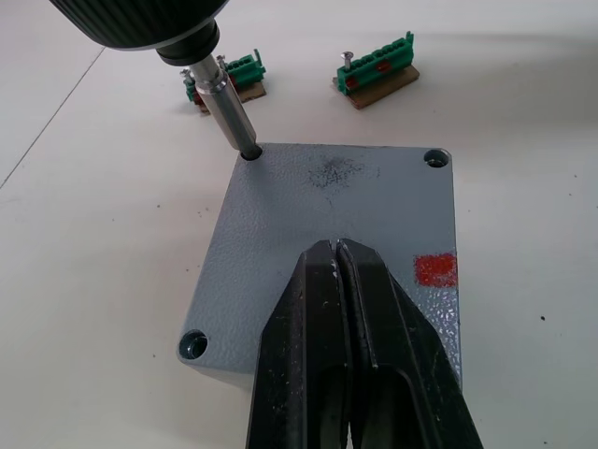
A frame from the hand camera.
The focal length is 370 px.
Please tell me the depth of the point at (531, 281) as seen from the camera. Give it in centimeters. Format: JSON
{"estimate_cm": 14.7}

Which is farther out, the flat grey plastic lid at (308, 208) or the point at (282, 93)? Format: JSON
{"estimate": "point at (282, 93)"}

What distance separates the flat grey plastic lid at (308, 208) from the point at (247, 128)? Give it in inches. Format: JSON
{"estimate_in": 1.2}

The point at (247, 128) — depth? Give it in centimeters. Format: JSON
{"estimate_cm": 11.5}

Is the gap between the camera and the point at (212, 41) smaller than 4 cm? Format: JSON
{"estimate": false}

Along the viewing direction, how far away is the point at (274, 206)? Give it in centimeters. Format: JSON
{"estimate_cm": 11.4}

